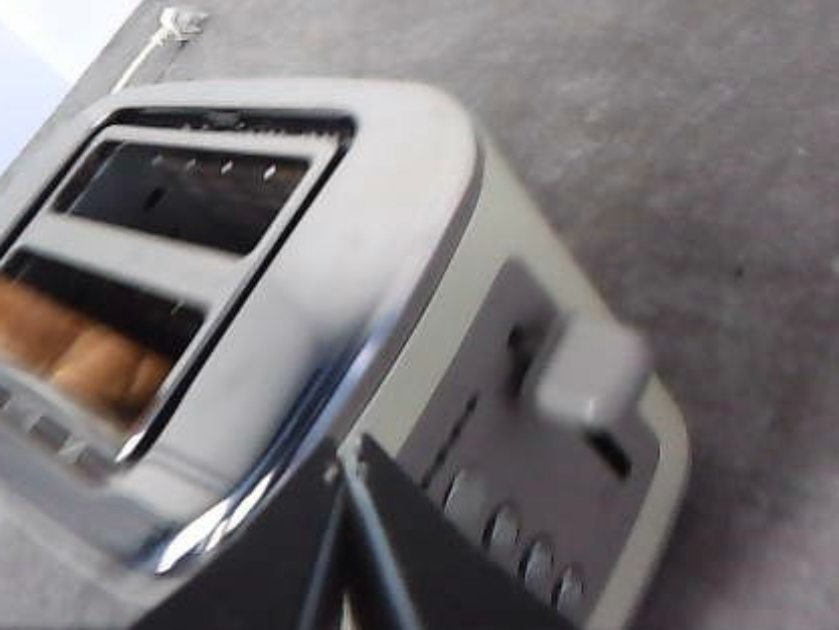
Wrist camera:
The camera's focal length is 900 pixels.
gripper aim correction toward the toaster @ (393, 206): Right 10 mm and up 9 mm.
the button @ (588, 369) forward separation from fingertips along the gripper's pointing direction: 94 mm.
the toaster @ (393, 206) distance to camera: 223 mm.
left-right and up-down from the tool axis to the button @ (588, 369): Right 58 mm and down 27 mm.
